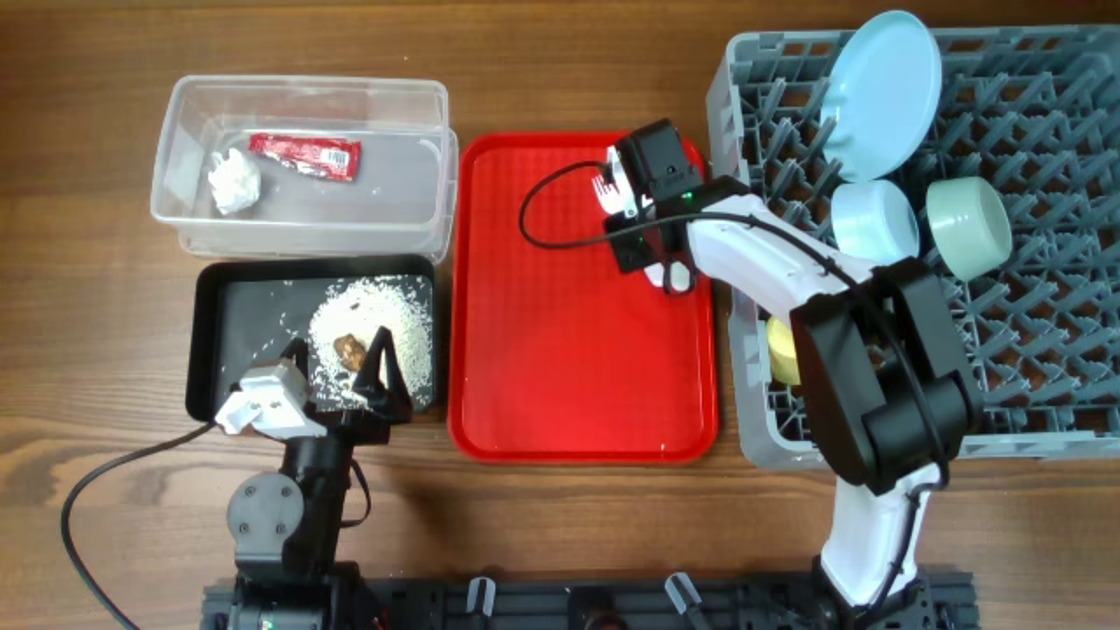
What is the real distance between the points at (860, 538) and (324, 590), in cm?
42.0
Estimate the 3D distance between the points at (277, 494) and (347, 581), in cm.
12.0
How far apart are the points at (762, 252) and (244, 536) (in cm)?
42.9
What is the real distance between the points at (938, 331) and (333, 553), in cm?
49.4
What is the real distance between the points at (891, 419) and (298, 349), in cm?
53.0
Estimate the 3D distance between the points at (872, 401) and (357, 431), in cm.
41.9
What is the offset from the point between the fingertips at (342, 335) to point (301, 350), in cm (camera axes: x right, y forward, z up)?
-4.3, 1.7, -1.6
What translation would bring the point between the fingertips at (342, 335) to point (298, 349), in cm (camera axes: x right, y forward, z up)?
-4.5, 1.3, -1.4
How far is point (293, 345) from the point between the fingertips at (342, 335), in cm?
4.9
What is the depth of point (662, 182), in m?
0.736
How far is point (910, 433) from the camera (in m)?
0.501
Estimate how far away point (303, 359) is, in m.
0.771
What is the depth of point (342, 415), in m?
0.680
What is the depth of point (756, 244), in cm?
59.6
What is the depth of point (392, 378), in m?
0.727
